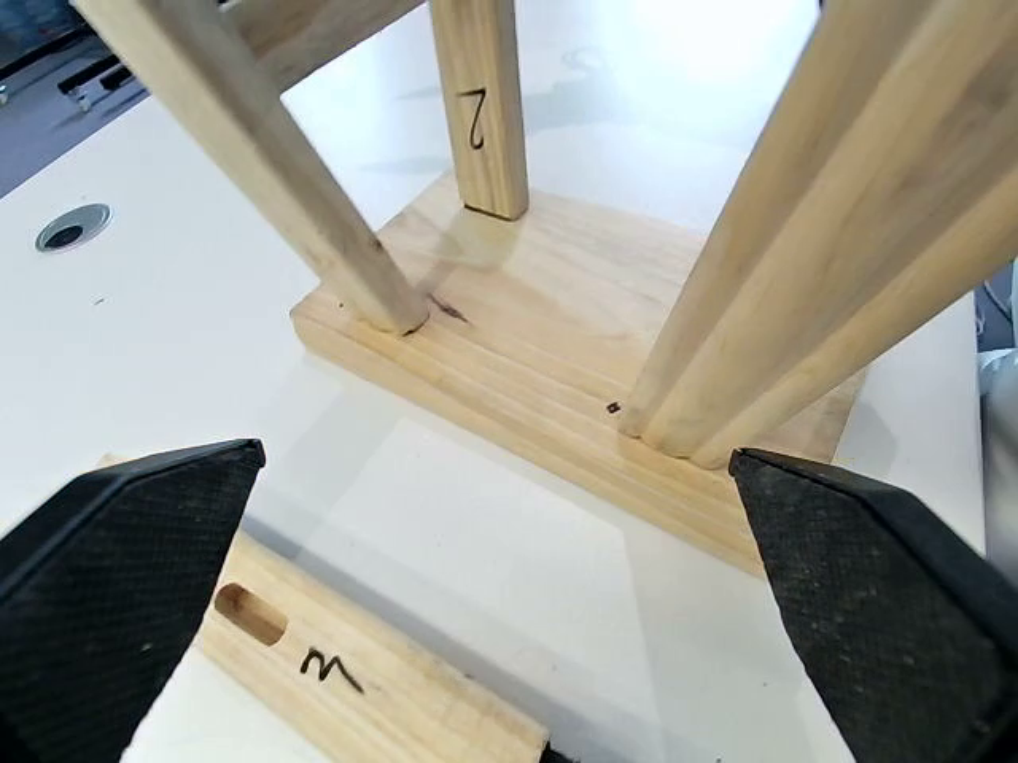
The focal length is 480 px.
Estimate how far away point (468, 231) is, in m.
0.260
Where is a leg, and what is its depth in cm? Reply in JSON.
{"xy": [474, 30], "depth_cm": 20.4}
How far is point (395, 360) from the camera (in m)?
0.214
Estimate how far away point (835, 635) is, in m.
0.069
